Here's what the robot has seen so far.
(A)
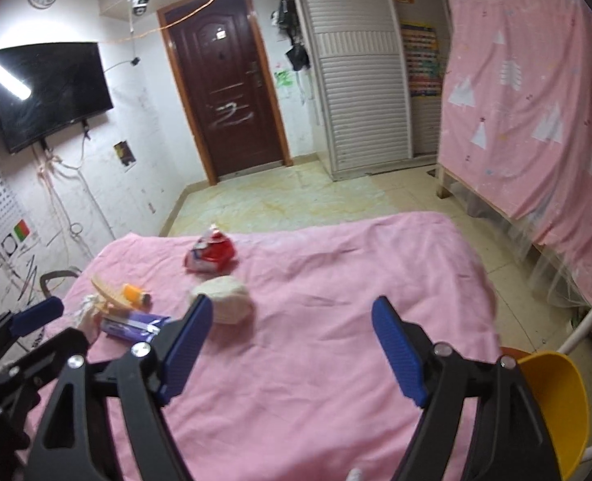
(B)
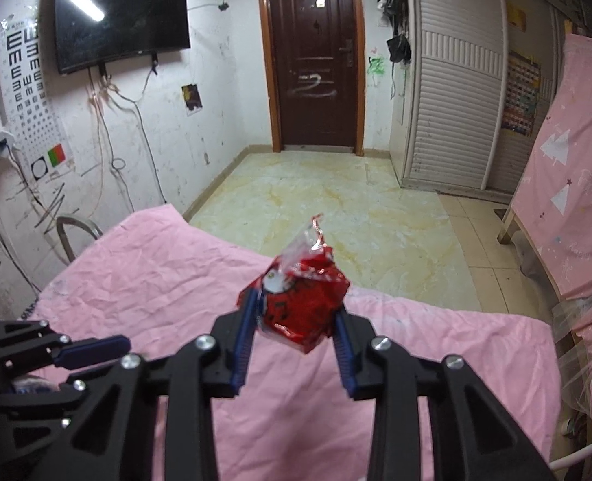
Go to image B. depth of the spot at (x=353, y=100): 200.4 cm
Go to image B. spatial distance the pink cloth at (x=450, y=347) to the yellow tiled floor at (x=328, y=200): 159.7 cm
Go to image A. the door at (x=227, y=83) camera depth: 199.0 cm
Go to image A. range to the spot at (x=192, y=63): 180.5 cm
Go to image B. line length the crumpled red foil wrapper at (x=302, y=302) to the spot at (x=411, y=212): 167.4 cm
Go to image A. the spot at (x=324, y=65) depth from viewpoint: 147.2 cm
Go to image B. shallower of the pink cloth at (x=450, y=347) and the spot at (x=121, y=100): The pink cloth at (x=450, y=347)
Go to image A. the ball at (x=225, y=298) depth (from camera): 19.8 cm
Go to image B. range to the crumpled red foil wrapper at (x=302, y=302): 9.7 cm
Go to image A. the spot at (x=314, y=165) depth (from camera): 241.5 cm
